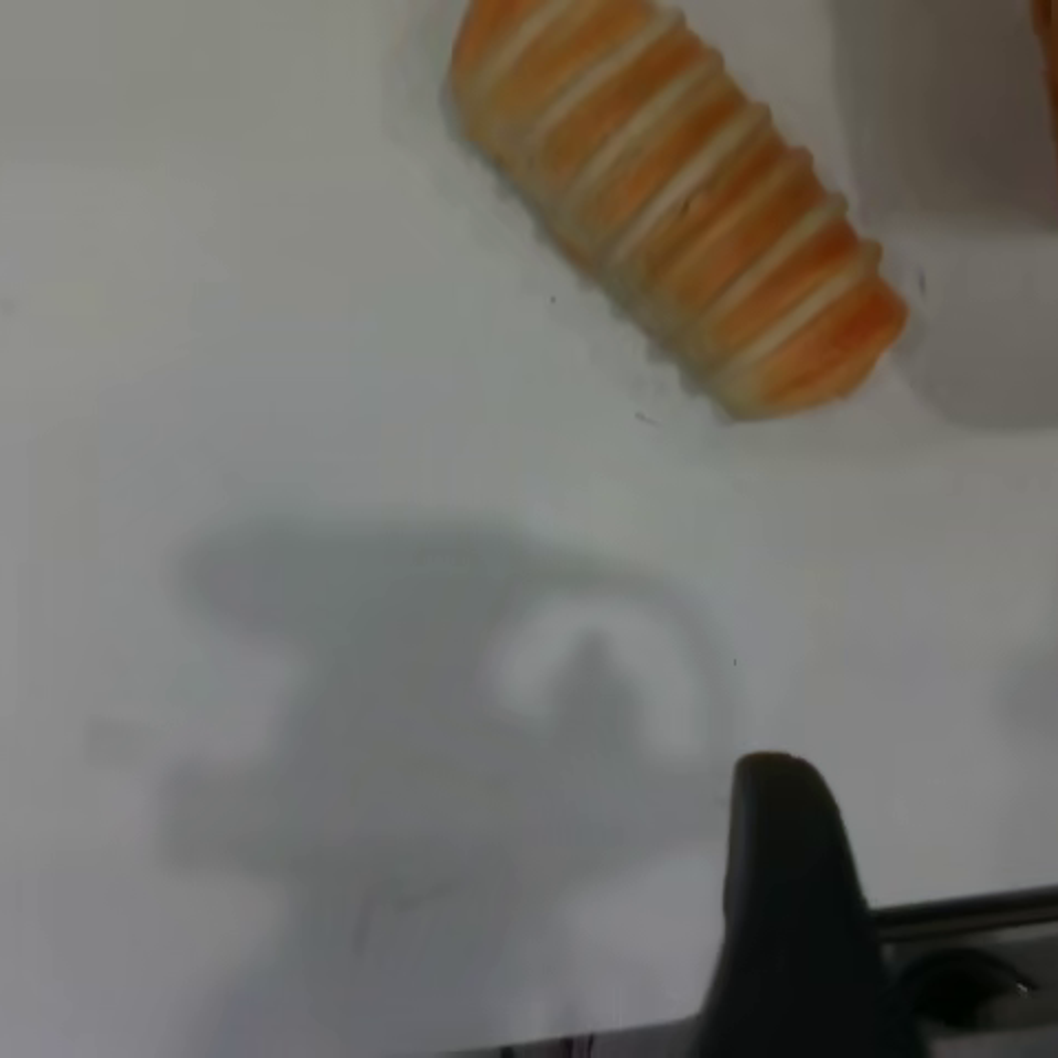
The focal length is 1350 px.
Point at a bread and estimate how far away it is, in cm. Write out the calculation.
Pixel: (686, 210)
Opposite edges: (579, 269), (760, 104)
Size in pixels = √((760 − 579)² + (269 − 104)²) = 245 px
Real size ≈ 6.5 cm
Distance from the camera = focal length × real size / size in pixels = 1350 × 6.5 / 245 = 35.8 cm
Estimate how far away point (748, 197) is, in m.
0.35
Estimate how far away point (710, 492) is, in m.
0.39
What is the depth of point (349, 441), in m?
0.38
